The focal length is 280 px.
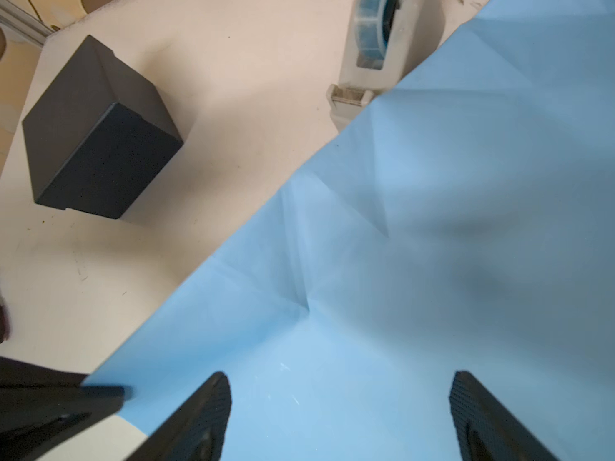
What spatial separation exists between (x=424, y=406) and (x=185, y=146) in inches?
13.03

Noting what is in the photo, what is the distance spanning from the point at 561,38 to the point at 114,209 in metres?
0.443

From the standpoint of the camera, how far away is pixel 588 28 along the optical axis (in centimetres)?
15.7

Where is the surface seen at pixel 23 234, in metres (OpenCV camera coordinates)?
(-0.432, 0.006, 0.480)

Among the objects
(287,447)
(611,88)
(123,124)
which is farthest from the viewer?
(123,124)

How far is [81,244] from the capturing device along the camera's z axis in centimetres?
39.1

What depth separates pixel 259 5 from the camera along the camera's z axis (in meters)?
0.332

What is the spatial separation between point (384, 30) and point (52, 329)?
1.547ft

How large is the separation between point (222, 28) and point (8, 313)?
466 millimetres

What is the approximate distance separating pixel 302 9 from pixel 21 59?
712 millimetres

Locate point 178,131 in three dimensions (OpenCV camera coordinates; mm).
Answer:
(-151, -110, 350)

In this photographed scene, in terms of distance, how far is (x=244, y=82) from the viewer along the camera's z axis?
12.35 inches

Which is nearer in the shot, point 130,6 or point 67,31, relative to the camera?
point 130,6

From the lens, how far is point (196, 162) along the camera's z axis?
32.1 centimetres

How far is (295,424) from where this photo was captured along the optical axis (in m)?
0.202

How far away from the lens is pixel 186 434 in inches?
3.20

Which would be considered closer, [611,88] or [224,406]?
[224,406]

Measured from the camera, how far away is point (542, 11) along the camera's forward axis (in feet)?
0.571

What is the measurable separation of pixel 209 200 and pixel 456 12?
10.57 inches

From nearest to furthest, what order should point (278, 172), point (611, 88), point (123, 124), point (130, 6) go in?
point (611, 88)
point (278, 172)
point (123, 124)
point (130, 6)

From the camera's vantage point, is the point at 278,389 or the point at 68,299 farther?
the point at 68,299

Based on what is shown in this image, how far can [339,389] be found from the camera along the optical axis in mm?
193

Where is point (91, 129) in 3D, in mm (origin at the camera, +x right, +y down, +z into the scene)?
(-206, -91, 293)
